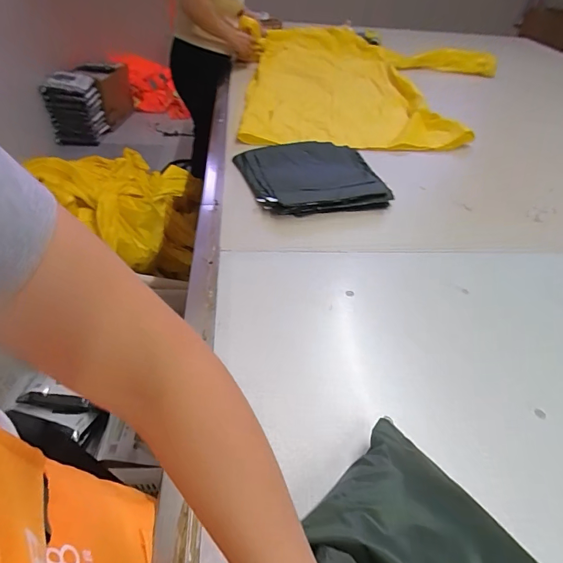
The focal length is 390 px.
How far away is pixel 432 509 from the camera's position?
1.208 feet

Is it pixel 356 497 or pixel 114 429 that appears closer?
pixel 356 497

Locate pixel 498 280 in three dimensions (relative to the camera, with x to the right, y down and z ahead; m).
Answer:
(0.397, -0.001, 0.705)

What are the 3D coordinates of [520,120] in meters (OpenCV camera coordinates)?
(0.745, -0.500, 1.202)

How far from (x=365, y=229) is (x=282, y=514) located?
28.58 inches

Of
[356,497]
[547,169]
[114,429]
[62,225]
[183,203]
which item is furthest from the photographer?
[183,203]

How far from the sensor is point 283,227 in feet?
2.76

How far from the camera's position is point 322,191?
91.1 cm

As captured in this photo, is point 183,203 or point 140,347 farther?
point 183,203

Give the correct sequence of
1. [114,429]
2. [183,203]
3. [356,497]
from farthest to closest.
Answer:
[183,203] > [114,429] > [356,497]

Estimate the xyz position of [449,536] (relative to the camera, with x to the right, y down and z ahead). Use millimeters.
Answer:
(153, 232, 351)

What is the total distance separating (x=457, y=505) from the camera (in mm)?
385

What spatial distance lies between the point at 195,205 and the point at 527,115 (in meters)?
1.19

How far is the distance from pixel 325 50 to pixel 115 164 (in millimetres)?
1167

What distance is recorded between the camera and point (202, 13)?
4.748 feet

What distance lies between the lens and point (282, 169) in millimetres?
1005

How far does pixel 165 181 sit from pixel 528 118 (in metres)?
1.21

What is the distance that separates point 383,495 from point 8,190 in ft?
1.26

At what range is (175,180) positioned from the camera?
4.364ft

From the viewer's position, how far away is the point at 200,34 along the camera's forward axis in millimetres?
1534

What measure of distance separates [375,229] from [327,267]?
8.73 inches

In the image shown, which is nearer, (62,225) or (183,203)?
(62,225)

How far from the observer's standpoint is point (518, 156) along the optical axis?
116.8cm
